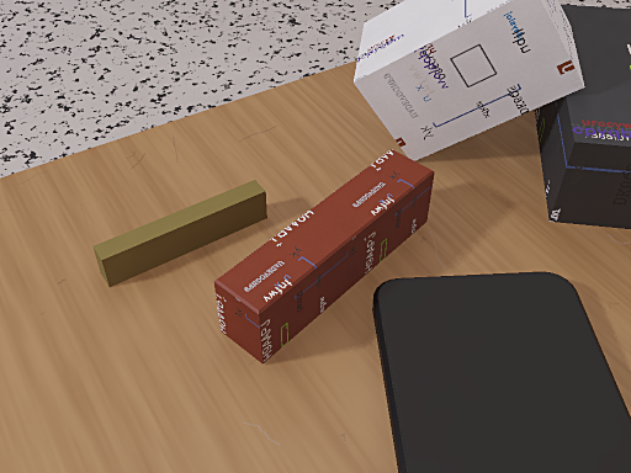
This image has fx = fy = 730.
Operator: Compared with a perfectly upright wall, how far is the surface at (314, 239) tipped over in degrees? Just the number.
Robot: 90
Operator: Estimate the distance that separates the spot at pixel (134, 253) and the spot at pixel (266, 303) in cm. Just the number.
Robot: 6.5
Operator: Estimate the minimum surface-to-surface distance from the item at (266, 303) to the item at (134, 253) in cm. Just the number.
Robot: 2.9
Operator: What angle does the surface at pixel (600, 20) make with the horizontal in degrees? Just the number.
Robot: 0
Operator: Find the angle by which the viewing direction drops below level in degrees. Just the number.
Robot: 45
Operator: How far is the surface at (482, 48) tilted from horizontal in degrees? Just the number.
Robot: 90
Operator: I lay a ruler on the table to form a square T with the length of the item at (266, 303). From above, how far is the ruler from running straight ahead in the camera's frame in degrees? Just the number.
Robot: 48
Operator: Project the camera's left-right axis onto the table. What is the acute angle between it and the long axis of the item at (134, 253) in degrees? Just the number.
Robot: 34
